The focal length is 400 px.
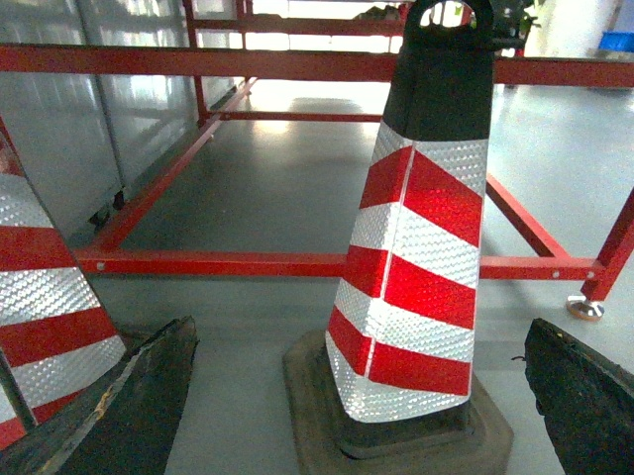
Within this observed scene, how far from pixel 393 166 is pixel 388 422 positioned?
39.3 cm

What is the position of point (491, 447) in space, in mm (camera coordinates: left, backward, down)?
(-268, -646, 327)

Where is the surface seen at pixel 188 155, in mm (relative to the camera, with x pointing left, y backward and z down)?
(513, -1492, -341)

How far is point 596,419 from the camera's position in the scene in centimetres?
7.6

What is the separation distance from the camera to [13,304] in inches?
19.17

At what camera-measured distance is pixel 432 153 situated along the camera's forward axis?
1.468 ft

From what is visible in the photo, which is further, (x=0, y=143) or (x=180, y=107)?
(x=180, y=107)

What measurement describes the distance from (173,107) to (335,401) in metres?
1.502

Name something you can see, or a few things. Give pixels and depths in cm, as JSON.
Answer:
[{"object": "red-and-white striped traffic cone", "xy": [417, 247], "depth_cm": 49.2}]

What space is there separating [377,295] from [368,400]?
172 mm

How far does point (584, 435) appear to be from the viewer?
0.257ft

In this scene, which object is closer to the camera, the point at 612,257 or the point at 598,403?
the point at 598,403

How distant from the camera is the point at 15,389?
0.444m

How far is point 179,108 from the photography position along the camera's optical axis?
1.782 metres

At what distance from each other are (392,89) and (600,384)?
0.446m

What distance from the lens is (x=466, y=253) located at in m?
0.513

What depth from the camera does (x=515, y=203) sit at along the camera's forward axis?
46.25 inches
